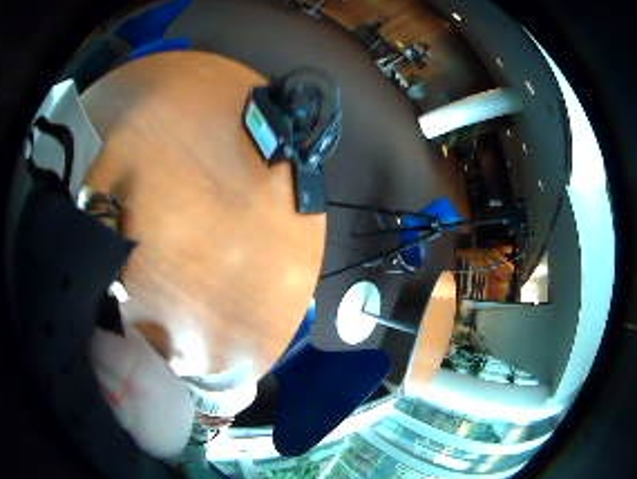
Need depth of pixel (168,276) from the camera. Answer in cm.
21.4 centimeters or so.
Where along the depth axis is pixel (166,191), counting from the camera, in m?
0.215 meters, roughly.
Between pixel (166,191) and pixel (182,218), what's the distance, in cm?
5.8 centimeters or so.
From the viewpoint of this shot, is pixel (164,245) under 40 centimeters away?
Yes
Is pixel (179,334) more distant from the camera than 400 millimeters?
No
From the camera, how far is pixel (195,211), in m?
Maybe 0.246 meters.
